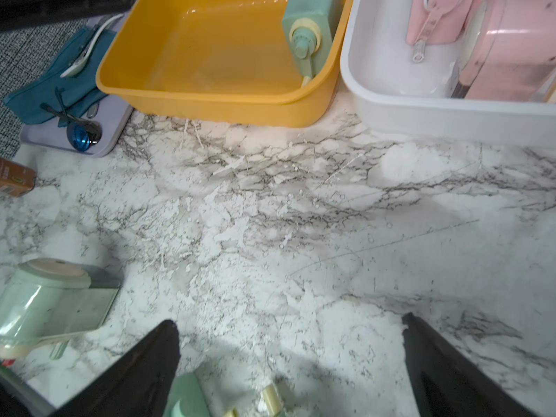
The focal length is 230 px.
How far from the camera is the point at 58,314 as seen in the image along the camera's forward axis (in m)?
0.257

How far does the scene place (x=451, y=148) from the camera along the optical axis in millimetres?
229

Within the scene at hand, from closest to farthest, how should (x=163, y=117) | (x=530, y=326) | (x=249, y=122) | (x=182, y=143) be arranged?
(x=530, y=326), (x=249, y=122), (x=182, y=143), (x=163, y=117)

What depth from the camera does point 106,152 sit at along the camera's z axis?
0.404m

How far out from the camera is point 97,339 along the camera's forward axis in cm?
30.1

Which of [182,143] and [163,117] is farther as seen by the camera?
[163,117]

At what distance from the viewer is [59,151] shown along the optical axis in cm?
46.0

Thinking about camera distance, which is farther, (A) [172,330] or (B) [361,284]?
(B) [361,284]

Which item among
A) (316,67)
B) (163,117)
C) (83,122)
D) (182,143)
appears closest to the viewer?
(316,67)

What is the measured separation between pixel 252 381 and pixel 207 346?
0.059m

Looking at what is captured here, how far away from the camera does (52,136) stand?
0.476m

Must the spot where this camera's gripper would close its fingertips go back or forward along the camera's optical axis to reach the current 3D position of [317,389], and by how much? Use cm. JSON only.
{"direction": "forward", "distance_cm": 11.2}

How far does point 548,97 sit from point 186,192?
0.392m

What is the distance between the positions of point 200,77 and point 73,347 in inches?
15.68

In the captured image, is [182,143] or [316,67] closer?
[316,67]

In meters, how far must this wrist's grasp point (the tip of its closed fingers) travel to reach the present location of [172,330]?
0.048

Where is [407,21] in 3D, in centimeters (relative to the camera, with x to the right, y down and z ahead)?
(16.7, -22.4, 28.5)

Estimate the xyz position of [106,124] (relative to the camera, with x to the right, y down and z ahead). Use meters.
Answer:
(-0.305, -0.142, 0.432)

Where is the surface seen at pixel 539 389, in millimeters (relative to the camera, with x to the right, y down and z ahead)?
(190, 122, 162)

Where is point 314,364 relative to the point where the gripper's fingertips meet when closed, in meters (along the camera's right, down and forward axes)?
(0.028, 0.084, 0.119)

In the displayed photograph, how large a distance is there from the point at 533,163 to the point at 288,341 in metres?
0.277

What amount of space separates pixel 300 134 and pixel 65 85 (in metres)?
0.543

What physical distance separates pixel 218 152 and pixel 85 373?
0.967 ft

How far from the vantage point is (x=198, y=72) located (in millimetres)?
404

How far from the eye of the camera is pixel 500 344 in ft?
0.577

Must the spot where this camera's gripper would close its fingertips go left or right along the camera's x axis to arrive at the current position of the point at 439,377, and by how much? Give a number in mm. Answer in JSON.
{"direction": "right", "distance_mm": 46}

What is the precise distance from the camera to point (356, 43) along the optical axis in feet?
0.775
